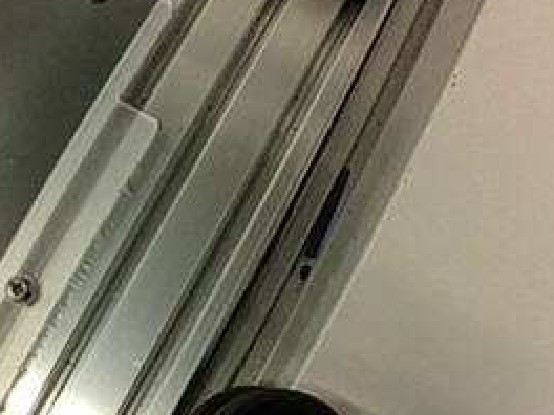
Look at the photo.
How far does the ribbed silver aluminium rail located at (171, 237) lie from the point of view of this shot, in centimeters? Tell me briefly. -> Looks like 28.1 centimetres.
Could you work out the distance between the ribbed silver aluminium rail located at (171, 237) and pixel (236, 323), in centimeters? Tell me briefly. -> 4.3 centimetres
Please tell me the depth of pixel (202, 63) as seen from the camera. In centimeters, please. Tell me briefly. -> Around 29.9 centimetres.
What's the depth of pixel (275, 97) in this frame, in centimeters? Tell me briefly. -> Maybe 30.0 centimetres.
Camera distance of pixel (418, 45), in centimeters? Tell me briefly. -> About 32.4 centimetres from the camera.
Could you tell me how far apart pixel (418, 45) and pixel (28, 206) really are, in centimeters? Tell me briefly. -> Looks like 18.7 centimetres.
